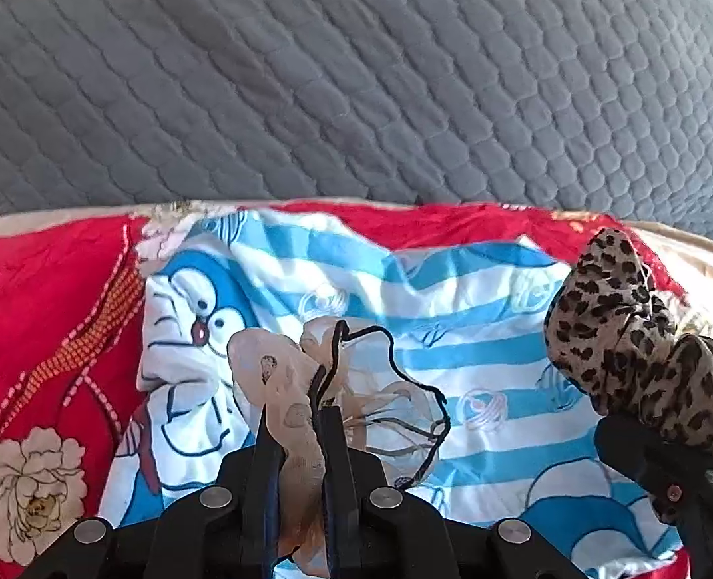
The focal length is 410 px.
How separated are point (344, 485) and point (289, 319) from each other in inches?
7.79

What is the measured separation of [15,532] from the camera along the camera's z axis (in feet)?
0.466

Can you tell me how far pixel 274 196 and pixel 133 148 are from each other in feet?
0.621

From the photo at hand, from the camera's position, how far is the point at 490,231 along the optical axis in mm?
415

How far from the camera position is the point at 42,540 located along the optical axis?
0.478ft

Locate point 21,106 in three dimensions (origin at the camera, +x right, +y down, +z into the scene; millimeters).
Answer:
(-405, -241, 347)

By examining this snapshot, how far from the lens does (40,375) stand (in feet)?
0.714

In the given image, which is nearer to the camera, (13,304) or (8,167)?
(13,304)

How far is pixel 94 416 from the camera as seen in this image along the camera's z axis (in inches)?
8.39

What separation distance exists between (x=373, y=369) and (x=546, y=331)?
0.063 meters

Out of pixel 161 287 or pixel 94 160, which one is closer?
pixel 161 287

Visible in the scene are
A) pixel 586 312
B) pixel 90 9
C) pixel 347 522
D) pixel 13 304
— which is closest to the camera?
pixel 347 522

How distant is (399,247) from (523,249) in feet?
0.467

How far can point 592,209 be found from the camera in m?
0.599

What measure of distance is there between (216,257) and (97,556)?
0.697 feet

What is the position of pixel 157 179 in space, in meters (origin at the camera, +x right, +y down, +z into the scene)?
(-0.241, -0.140, 0.452)

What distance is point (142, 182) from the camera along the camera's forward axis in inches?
17.65

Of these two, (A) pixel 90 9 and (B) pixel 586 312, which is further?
(A) pixel 90 9

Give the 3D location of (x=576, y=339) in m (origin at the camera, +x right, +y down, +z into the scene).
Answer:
(0.071, 0.015, 0.118)

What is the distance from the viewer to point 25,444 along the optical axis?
182 millimetres

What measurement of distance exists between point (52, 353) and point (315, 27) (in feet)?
1.393

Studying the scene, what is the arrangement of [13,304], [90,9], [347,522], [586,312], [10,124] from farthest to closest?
[10,124] > [90,9] > [13,304] > [586,312] > [347,522]

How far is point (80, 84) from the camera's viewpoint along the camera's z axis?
14.31 inches
